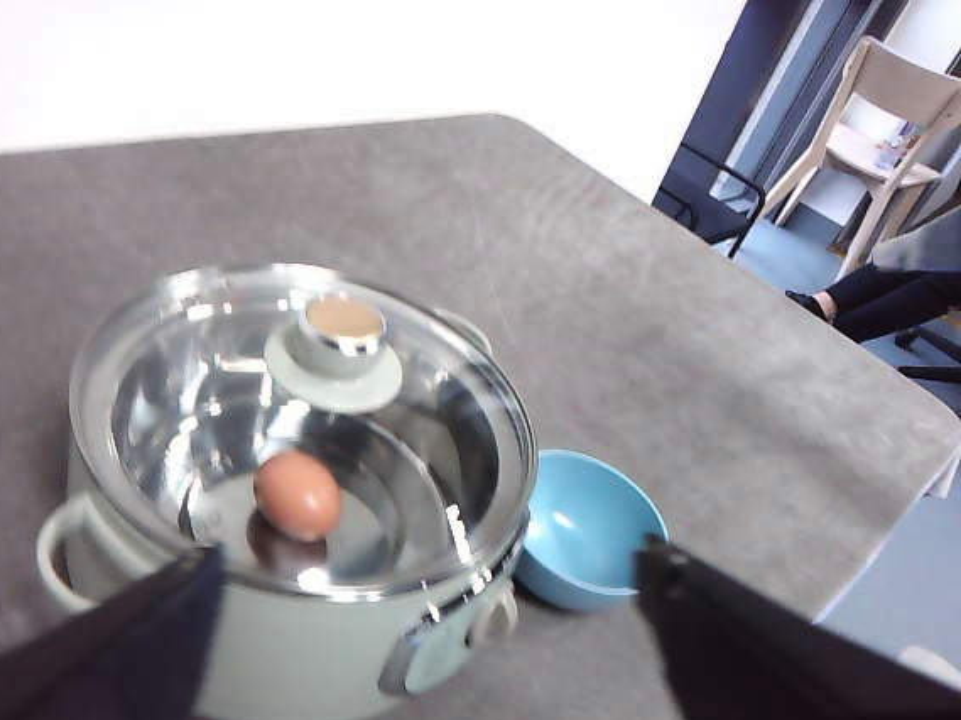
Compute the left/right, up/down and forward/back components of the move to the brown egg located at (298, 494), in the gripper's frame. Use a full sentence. The TCP reaches the brown egg located at (298, 494) after a tool-frame translation of 75 mm to the left, 122 mm down and 266 mm forward.
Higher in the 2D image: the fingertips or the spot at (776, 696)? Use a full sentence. The fingertips are higher in the 2D image.
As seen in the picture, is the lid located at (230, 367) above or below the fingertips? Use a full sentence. In the picture, the lid located at (230, 367) is above the fingertips.
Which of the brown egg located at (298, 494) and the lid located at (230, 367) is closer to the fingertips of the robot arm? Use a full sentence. From the fingertips, the nearer of the brown egg located at (298, 494) and the lid is the brown egg.
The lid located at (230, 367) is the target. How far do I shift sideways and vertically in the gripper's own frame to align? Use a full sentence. To line the gripper up with the lid located at (230, 367) in its own frame, it should move 121 mm to the left and 66 mm down.
